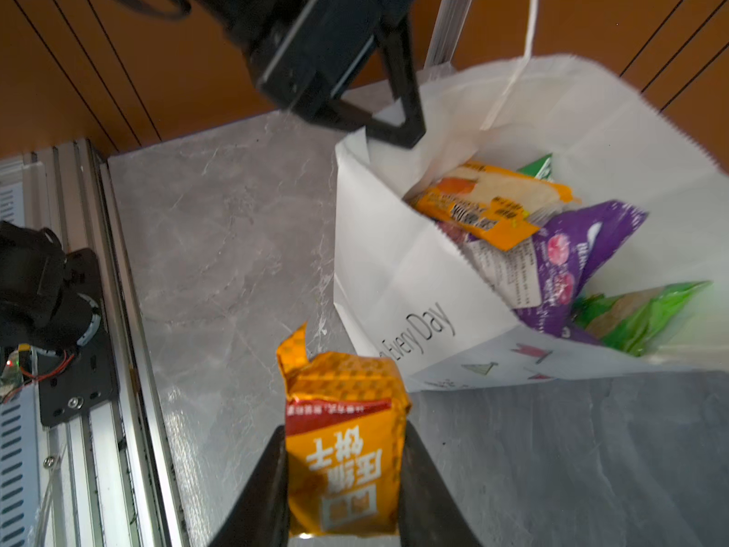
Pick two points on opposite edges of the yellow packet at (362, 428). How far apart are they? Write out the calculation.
True size: about 3.1 cm
Edge pixels: (285, 434), (405, 425)
Size in the image = sqrt((405 - 285)^2 + (434 - 425)^2) = 120 px
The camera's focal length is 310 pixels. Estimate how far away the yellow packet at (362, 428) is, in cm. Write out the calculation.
Depth = focal length * true size / size in the image = 310 * 3.1 / 120 = 8.0 cm
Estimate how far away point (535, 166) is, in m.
0.251
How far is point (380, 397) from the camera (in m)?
0.080
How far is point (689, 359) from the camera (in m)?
0.170
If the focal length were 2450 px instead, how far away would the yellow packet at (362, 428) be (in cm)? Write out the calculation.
Depth = focal length * true size / size in the image = 2450 * 3.1 / 120 = 63.3 cm
